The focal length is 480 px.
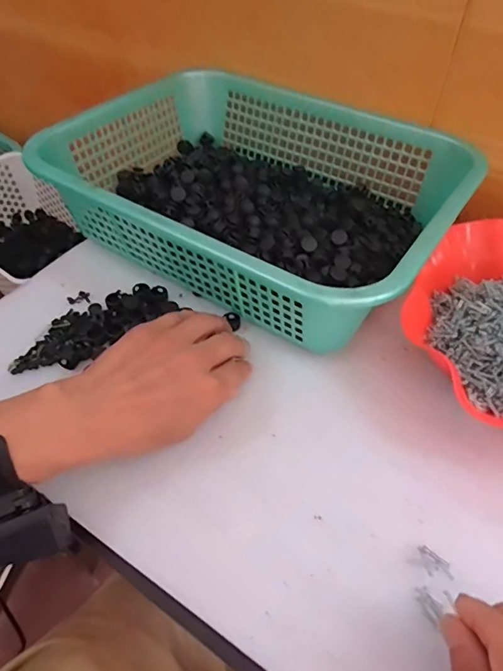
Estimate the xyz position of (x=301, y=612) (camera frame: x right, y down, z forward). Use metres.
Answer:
(0.031, 0.171, 0.297)

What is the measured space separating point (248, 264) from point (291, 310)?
0.053 metres

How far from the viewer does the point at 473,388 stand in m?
0.363

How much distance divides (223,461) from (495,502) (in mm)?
199

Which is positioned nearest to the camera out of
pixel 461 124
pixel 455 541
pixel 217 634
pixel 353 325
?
pixel 217 634

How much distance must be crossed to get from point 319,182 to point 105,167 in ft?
0.843

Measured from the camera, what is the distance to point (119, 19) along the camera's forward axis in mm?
1206

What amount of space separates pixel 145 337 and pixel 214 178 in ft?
0.987

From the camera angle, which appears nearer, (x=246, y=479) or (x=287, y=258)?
(x=246, y=479)

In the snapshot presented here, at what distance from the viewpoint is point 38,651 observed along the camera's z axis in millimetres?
435

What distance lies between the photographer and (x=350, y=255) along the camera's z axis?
470 mm

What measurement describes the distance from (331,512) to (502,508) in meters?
0.122

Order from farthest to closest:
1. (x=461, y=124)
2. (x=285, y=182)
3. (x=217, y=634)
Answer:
(x=285, y=182) > (x=461, y=124) > (x=217, y=634)

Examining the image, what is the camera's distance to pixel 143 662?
16.62 inches

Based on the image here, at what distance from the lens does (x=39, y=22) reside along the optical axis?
1.146 metres

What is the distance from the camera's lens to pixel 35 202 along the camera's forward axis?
93.1 centimetres

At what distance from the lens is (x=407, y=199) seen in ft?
1.807

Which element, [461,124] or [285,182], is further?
[285,182]

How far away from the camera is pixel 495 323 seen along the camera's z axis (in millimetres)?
379

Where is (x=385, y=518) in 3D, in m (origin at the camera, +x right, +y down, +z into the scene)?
(0.093, 0.128, 0.336)

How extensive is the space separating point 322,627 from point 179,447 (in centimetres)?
15.5

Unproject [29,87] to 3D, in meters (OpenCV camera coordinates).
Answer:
(-0.585, -0.653, 1.268)

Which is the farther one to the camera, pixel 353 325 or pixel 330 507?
pixel 353 325
